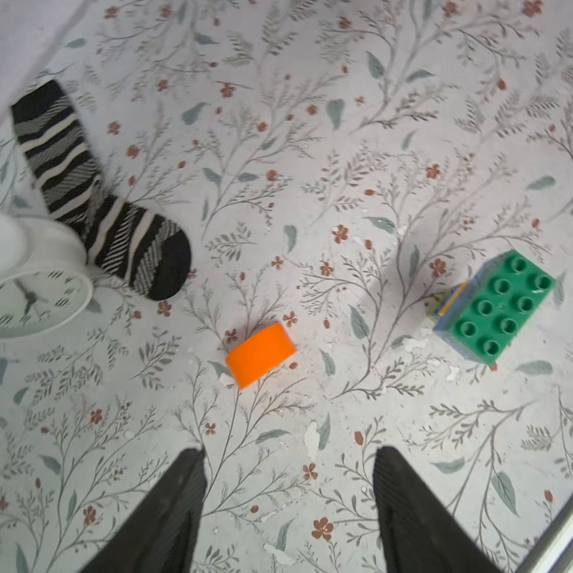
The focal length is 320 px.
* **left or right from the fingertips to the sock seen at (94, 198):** left
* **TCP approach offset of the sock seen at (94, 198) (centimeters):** 29.3
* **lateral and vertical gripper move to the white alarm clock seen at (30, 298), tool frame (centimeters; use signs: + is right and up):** -24.1, -5.4
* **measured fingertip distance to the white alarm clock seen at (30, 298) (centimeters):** 31.3
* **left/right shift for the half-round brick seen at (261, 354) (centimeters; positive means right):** -3.2
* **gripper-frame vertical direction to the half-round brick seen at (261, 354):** down
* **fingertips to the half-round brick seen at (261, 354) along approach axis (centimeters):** 16.7
